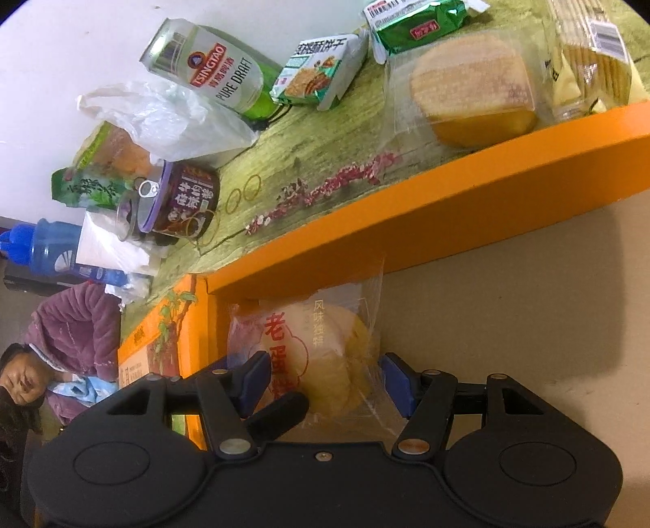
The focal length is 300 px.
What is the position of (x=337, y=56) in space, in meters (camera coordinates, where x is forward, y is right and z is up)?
(0.196, 0.010, 0.186)

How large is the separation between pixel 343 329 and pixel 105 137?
0.457 meters

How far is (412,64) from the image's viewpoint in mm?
139

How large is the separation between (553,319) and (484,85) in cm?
11.7

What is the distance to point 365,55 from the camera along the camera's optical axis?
208 mm

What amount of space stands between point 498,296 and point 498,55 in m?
0.126

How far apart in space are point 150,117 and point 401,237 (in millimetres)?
281

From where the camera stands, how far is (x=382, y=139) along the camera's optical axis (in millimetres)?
197

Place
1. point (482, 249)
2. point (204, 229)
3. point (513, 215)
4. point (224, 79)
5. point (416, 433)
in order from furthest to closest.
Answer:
1. point (204, 229)
2. point (224, 79)
3. point (482, 249)
4. point (513, 215)
5. point (416, 433)

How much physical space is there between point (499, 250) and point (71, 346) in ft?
3.101

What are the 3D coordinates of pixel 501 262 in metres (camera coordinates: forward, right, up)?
(0.133, 0.088, 0.011)

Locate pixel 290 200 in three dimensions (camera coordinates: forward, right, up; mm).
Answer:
(253, -30, 73)

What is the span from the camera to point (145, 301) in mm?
507

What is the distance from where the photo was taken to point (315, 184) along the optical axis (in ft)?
0.774

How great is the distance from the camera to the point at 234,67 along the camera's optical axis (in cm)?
22.9

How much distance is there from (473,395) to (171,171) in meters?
0.349

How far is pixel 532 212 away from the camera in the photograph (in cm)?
10.9

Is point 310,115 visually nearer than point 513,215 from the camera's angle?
No

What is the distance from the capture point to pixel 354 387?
13.7 cm

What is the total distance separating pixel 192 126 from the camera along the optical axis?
25.5cm

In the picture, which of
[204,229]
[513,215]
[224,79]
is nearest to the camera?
[513,215]

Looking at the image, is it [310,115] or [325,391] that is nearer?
[325,391]

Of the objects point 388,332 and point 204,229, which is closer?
point 388,332
